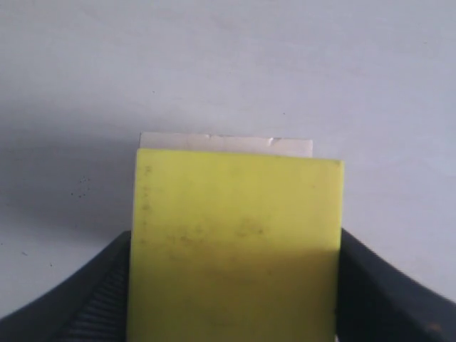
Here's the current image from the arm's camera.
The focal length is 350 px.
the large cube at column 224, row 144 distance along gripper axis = 2 inches
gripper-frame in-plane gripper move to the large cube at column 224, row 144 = 0 inches left, 1 inch up
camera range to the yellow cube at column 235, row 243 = 4 inches
